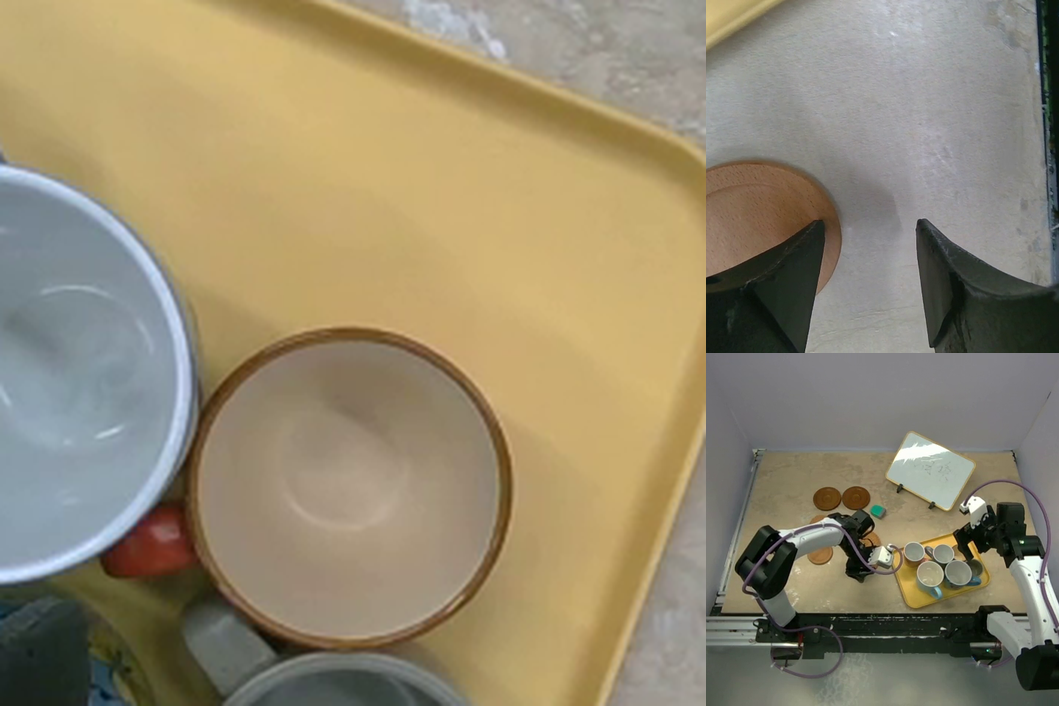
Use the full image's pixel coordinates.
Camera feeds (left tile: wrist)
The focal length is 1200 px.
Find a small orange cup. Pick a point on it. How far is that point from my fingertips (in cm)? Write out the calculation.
Where the fingertips would meet: at (440, 620), depth ≈ 15.0 cm
Small orange cup: at (351, 492), depth ≈ 28.5 cm
Ahead = object depth − fingertip depth = 28.5 − 15.0 = 13.5 cm
Right of the fingertips ≈ -2.2 cm
Down from the fingertips ≈ -1.6 cm
Straight-line distance = √(ahead² + right² + down²) = √(13.5² + (-2.2)² + (-1.6)²) = 13.8 cm
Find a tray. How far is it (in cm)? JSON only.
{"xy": [613, 204], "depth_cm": 29.0}
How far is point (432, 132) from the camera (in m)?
0.282
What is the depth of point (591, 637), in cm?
30.4
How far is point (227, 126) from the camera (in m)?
0.276
